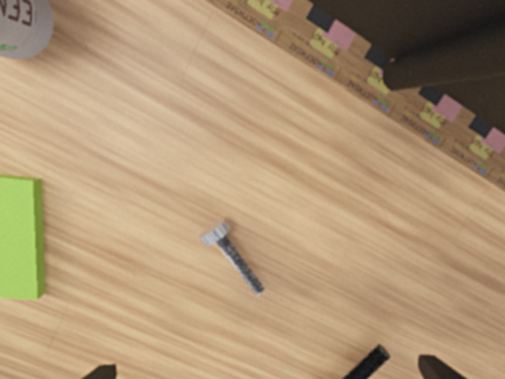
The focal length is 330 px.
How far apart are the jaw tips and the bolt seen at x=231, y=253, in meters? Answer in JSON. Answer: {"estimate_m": 0.098}
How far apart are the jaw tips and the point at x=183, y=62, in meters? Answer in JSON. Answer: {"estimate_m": 0.160}
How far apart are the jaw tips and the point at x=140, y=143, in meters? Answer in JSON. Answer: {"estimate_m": 0.145}
